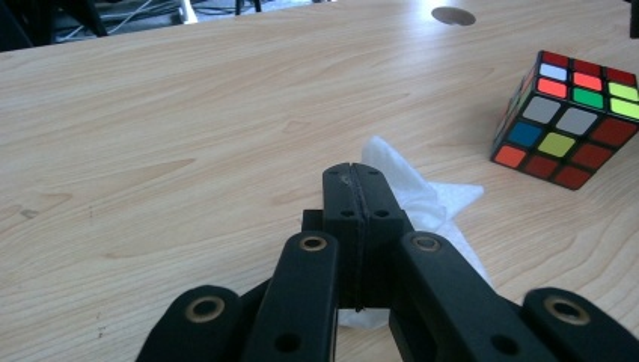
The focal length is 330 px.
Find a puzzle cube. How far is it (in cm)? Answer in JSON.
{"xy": [568, 124], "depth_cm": 18.3}
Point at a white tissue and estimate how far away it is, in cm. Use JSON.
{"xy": [431, 201], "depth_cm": 16.9}
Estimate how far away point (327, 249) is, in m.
0.071
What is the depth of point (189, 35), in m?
0.321
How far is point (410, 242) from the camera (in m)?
0.074
